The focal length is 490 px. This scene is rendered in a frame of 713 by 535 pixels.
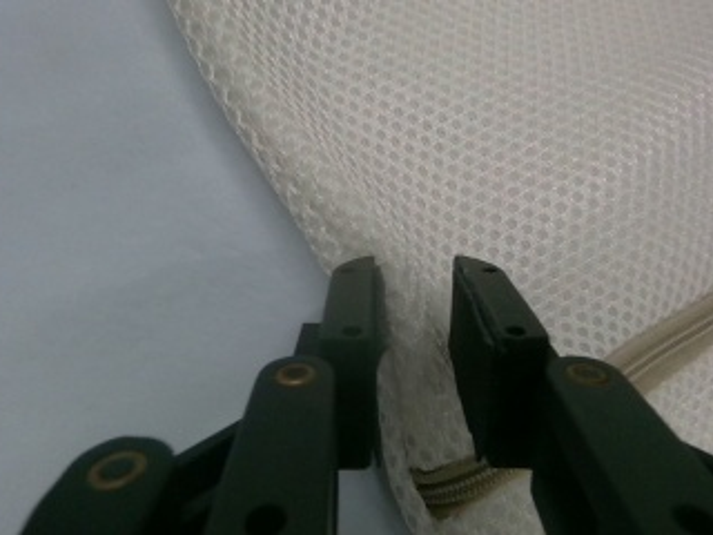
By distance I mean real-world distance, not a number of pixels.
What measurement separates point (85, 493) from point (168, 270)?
0.261ft

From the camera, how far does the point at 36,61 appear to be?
126 mm

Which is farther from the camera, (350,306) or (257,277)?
(257,277)

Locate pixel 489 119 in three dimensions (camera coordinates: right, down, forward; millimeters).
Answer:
(38, -42, 136)

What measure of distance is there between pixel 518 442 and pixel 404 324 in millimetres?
38

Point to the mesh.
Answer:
[618, 143]

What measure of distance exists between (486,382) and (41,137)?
0.123m

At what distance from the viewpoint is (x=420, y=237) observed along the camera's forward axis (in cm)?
12.1

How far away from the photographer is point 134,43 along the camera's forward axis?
13.2 cm

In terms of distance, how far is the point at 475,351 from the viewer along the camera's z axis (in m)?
0.080

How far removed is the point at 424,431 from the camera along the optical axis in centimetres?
10.1

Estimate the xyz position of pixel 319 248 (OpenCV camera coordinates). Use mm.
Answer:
(-8, -4, 110)

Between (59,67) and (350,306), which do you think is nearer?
(350,306)

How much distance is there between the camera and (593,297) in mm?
134

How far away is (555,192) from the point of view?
0.136 meters

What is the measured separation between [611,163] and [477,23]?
0.061 m

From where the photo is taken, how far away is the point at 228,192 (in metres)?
0.124

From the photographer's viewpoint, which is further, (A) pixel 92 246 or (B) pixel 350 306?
(A) pixel 92 246
